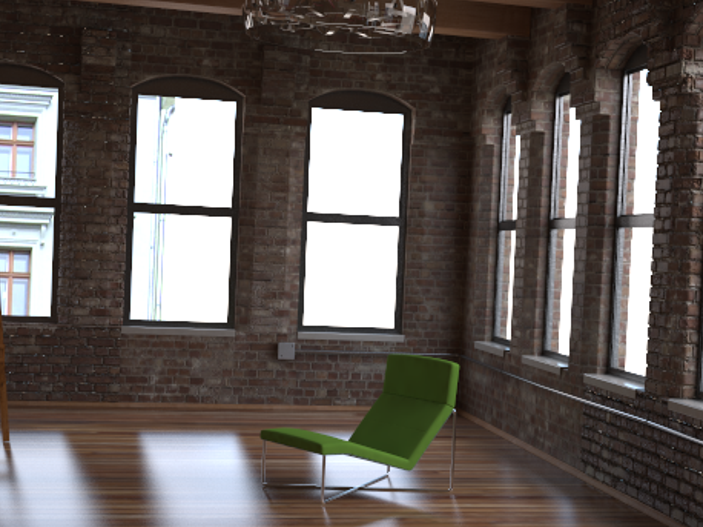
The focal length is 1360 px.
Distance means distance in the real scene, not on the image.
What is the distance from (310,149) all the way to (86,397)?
288cm

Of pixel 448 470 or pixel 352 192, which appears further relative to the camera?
pixel 352 192

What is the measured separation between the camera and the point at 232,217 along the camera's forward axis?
12.1m

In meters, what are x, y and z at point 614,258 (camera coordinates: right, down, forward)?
(1.73, -0.03, 8.83)

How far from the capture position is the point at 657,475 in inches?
296

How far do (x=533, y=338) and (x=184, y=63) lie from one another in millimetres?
3893

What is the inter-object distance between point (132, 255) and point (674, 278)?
19.1 feet

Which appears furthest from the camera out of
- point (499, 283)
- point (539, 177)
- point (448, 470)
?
point (499, 283)

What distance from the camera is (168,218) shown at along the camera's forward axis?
474 inches

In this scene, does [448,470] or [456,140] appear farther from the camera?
[456,140]

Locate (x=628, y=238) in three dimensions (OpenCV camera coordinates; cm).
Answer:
(178, -16, 864)

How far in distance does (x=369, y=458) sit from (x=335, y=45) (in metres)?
2.62

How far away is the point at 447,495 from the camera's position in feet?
26.3

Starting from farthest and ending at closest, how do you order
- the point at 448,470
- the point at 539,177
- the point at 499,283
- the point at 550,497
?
the point at 499,283, the point at 539,177, the point at 448,470, the point at 550,497

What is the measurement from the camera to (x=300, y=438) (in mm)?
7786

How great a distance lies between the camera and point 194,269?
12.1m

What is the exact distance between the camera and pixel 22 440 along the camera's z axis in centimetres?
973

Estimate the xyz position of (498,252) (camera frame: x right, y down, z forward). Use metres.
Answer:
(1.27, -0.09, 11.75)

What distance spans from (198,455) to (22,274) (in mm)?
3322

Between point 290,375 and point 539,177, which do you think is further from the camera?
point 290,375

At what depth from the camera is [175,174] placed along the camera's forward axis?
39.6 ft

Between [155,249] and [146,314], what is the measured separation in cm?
56

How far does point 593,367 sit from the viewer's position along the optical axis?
8893 millimetres
